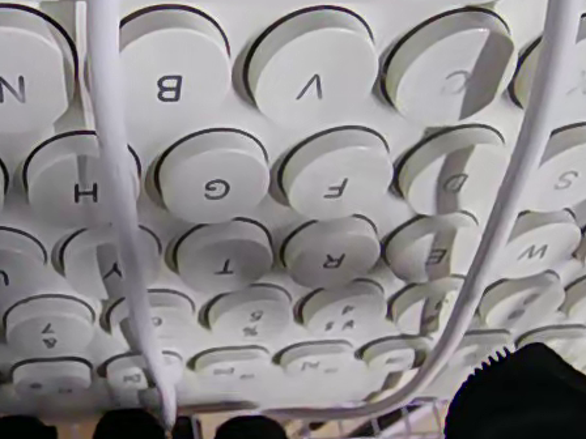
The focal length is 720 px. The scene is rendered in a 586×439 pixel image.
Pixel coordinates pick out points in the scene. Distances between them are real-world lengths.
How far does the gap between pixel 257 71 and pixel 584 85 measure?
4.5 cm

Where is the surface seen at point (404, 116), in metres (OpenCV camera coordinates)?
(0.014, -0.013, 0.099)

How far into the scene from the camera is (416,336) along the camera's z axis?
13.4 centimetres

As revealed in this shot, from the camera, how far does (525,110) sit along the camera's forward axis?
0.329 ft

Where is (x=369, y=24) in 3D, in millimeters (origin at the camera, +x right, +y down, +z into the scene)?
(8, -23, 89)

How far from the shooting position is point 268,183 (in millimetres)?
97

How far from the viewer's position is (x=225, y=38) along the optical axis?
0.283 feet

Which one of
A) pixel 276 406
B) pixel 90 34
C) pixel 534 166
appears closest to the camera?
pixel 90 34

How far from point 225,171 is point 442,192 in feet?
0.10

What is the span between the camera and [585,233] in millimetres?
124

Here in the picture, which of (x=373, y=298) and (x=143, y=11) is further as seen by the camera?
(x=373, y=298)

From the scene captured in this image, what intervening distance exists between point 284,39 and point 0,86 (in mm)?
34

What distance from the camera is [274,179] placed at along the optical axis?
9.7cm

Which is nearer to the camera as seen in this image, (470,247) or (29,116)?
(29,116)

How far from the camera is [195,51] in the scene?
85 mm

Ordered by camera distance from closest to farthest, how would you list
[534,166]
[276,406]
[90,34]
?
[90,34], [534,166], [276,406]

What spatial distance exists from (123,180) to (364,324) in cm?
5.7

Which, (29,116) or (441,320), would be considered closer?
(29,116)

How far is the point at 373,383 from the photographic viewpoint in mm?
148

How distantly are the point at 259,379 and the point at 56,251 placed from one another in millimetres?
56

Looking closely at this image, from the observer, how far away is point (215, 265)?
105 mm

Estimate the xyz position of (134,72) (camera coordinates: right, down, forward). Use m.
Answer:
(-0.019, -0.017, 0.085)
